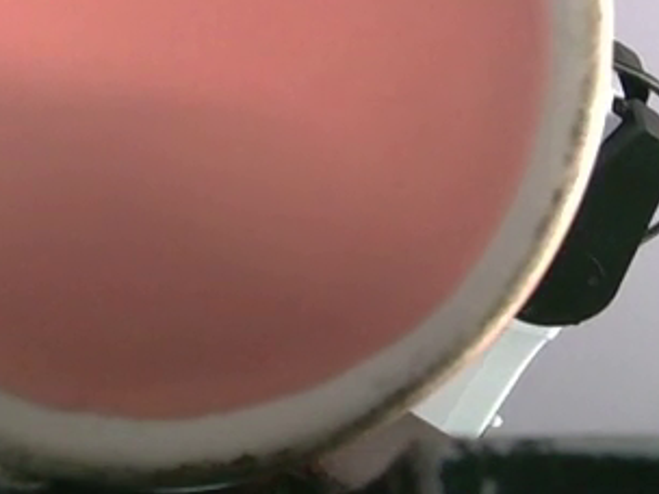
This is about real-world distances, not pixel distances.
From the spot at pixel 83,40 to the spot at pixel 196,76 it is 0.9cm.
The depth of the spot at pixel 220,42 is 6.2cm.
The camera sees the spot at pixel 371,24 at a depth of 6.4cm.
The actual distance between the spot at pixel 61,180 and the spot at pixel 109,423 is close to 1.8cm.
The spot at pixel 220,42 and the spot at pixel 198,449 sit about 3.1cm from each other.
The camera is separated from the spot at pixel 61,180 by 6.1cm.
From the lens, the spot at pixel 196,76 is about 6.2cm away.
